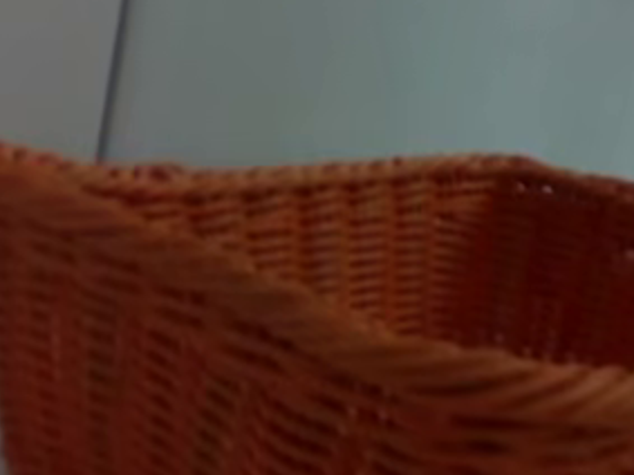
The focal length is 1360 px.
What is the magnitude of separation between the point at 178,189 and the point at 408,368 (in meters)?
0.19

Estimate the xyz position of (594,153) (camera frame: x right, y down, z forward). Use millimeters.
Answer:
(148, -45, 736)

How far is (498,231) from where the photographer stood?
595 millimetres

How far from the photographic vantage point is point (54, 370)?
39.4 cm

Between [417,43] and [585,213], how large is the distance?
109 mm

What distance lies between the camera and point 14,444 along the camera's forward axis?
16.64 inches

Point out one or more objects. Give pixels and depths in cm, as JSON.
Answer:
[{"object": "orange basket", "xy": [435, 415], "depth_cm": 30.5}]

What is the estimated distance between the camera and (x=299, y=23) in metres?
0.57

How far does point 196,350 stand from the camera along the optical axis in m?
0.34

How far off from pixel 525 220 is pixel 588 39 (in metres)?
0.15

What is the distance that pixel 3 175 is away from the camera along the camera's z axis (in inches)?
15.10

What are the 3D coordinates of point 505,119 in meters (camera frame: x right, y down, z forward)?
(0.093, -0.058, 0.677)

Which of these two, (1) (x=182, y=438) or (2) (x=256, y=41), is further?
(2) (x=256, y=41)

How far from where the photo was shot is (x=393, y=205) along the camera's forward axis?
55.5 centimetres

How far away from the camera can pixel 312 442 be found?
1.070 ft

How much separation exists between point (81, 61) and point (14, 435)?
0.15 metres

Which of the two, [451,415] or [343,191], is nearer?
[451,415]
